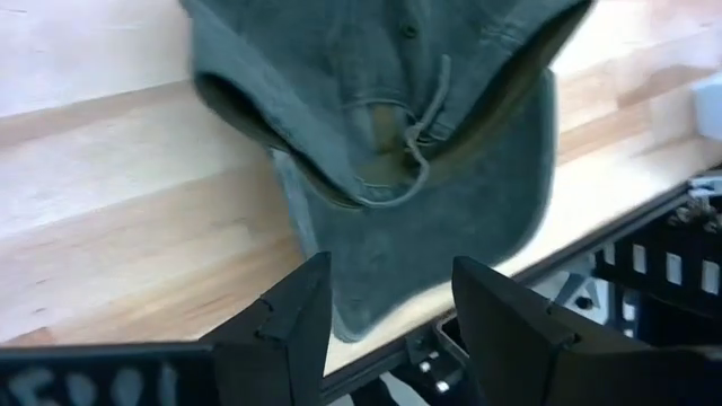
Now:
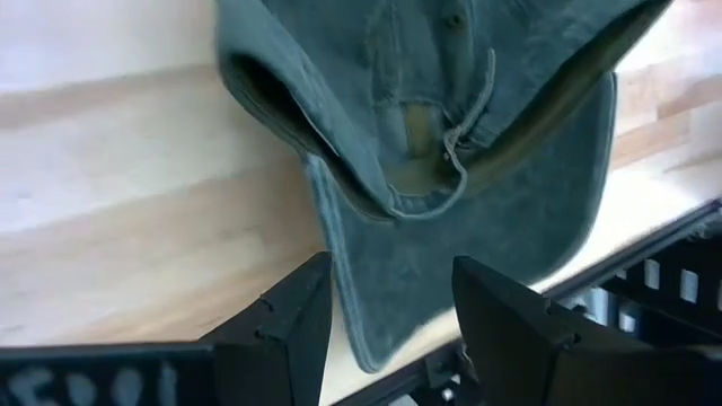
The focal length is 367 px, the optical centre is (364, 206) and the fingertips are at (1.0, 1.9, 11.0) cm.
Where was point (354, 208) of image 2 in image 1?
[321, 197]
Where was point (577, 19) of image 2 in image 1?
[514, 25]
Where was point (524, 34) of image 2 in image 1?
[476, 40]
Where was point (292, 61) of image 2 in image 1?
[253, 75]
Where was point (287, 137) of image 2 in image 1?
[255, 137]
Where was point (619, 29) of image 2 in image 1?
[551, 32]
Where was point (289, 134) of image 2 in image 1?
[256, 135]
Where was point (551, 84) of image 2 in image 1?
[494, 82]
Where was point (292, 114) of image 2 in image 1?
[256, 119]
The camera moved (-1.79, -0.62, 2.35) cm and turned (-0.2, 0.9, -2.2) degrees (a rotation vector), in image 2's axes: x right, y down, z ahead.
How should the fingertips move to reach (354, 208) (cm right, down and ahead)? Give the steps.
In image 1: (321, 197)
Lens distortion: small
With the camera's turn undone = (321, 197) rotated by (0.2, -0.9, 2.2) degrees = (316, 194)
Parallax in x = 316 - 354 = -38 px
Pixels from centre = 316 - 364 = -48 px
Depth = (focal length × move right - pixels from centre × move ahead) / parallax = (367 × (-1.79) - (-48) × 2.35) / (-38) = (-656.93 - (-112.8)) / (-38) = -544.13 / (-38) = 14.3 cm
Right of the camera = (x - centre x) × depth / focal length = (354 - 364) × 14.3 / 367 = -0.4 cm
Down from the camera = (y - centre y) × depth / focal length = (208 - 206) × 14.3 / 367 = 0.1 cm
From the fingertips = (right, down, depth) - fingertips = (-0.4, 0.1, 14.3) - (1.0, 1.9, 11.0) = (-1.4, -1.8, 3.3) cm
Between the fingers? no
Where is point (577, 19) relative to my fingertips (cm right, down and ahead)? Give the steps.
In image 1: (514, 25)
Lens distortion: small
With the camera's turn undone = (514, 25) rotated by (0.2, -0.9, 2.2) degrees = (514, 30)
Parallax in x = 514 - 577 = -63 px
Pixels from centre = 514 - 364 = 150 px
Depth = (focal length × move right - pixels from centre × move ahead) / parallax = (367 × (-1.79) - 150 × 2.35) / (-63) = (-656.93 - 352.5) / (-63) = -1009.43 / (-63) = 16.0 cm
Right of the camera ≈ 9.4 cm
Down from the camera ≈ -8.3 cm
From the fingertips = (right, down, depth) - fingertips = (9.4, -8.3, 16.0) - (1.0, 1.9, 11.0) = (8.4, -10.2, 5.0) cm
Between the fingers? no
